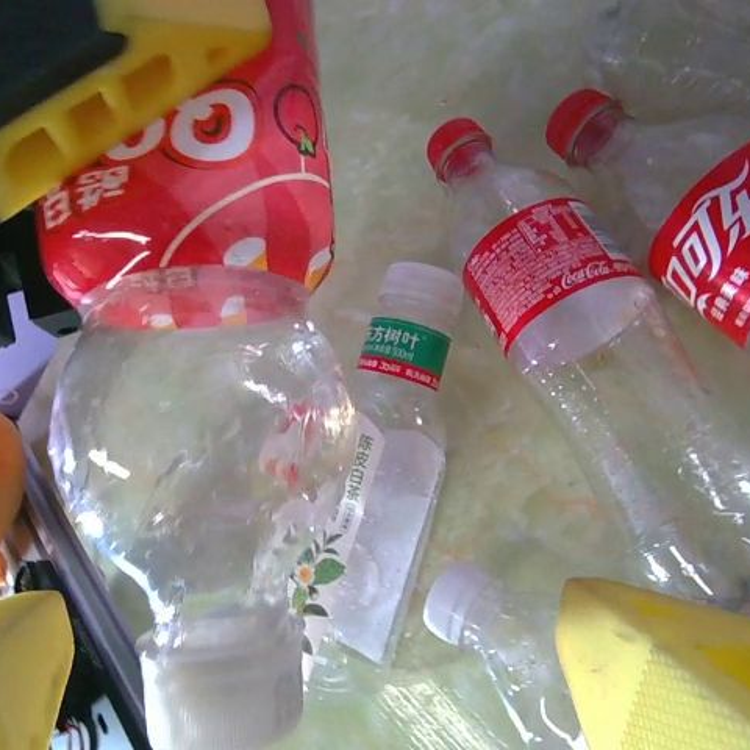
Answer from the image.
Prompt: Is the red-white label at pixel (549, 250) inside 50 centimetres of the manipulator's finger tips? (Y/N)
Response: Y

